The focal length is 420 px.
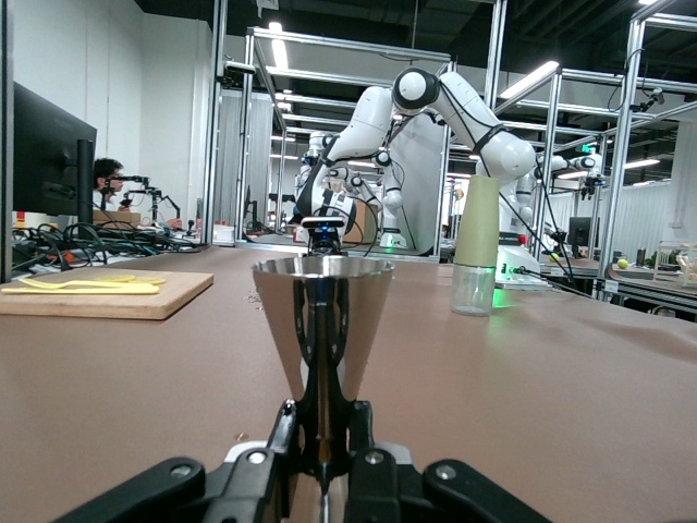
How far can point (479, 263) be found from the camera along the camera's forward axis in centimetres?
71.2

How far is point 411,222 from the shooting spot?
125.52 inches

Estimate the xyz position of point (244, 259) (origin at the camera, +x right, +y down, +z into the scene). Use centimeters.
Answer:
(-35.2, -2.1, 138.0)

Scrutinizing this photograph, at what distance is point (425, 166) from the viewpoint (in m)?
2.980

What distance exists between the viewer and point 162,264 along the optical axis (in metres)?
1.067

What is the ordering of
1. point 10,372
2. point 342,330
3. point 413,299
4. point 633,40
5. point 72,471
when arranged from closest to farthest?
point 342,330 → point 72,471 → point 10,372 → point 413,299 → point 633,40

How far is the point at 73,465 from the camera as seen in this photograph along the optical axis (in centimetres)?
21.2

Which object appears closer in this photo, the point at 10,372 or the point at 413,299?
the point at 10,372

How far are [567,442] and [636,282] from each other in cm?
178.5

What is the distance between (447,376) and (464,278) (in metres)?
0.358

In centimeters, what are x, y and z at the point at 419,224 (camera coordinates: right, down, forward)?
(47.8, -29.1, 298.5)

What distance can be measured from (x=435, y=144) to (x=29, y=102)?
219.0cm

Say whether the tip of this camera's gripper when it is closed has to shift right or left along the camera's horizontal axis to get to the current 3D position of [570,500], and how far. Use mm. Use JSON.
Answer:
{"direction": "right", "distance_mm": 123}

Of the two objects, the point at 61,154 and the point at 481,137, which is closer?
the point at 481,137

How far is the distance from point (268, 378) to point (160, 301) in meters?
0.262

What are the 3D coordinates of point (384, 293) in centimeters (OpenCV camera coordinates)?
(1.0, 0.9, 13.4)

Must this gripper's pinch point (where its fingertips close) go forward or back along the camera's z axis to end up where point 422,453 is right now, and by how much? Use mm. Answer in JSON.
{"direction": "forward", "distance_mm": 88}

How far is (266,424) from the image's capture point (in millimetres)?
272

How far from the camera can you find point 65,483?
0.199 m

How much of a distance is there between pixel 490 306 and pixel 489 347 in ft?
0.738

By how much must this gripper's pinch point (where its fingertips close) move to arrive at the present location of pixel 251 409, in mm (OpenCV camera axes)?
(-60, 37, 128)

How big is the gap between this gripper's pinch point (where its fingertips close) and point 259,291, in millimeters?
66

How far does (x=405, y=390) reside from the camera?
351mm

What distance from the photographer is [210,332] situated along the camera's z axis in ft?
1.570

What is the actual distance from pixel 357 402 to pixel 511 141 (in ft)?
3.452

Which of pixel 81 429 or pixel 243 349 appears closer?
pixel 81 429

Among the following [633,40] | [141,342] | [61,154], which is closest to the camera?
[141,342]
